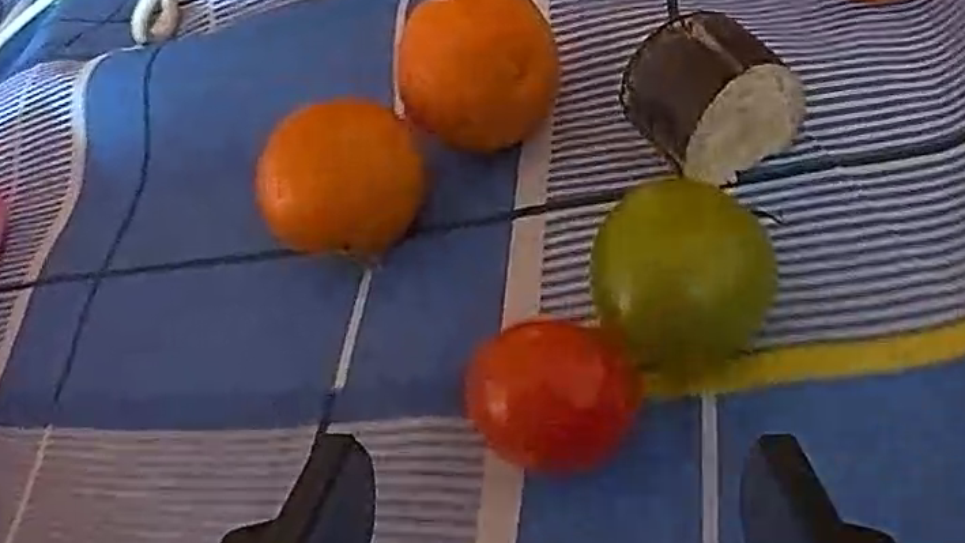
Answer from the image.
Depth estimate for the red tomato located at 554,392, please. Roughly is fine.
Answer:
5 in or so.
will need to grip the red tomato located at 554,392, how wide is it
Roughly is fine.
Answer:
Close to 1 in.
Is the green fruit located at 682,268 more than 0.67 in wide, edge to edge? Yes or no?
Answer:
Yes.
